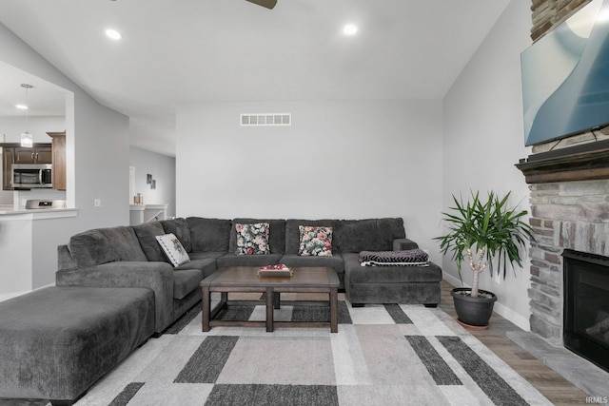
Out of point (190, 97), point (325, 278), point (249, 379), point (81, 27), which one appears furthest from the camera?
point (190, 97)

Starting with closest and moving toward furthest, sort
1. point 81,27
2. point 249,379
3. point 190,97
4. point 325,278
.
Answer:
point 249,379, point 325,278, point 81,27, point 190,97

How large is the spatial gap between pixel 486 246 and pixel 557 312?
30.7 inches

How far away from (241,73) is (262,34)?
2.55 feet

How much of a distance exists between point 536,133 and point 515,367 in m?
1.74

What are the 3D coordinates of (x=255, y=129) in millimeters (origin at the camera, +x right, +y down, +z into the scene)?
(-765, -1144, 4828)

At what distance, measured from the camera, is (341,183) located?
4.76 metres

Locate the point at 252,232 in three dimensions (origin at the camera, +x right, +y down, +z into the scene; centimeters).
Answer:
(-70, 40, 419)

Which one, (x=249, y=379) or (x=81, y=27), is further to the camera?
(x=81, y=27)

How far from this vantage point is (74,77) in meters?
4.43

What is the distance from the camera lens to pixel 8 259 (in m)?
3.76

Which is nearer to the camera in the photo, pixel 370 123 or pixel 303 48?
pixel 303 48

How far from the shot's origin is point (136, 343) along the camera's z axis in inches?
88.3

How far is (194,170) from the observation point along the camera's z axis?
4879 mm

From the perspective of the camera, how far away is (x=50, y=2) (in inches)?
127

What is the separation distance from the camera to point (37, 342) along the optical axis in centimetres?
163

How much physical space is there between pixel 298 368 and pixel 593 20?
9.35ft

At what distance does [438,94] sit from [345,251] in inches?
106

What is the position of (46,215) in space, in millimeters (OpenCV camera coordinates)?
(-3331, 160, 3986)

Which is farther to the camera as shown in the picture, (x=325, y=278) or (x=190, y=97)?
(x=190, y=97)

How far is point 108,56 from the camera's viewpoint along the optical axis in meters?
3.91

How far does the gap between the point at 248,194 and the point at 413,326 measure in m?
3.03

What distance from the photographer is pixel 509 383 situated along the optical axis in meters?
1.90
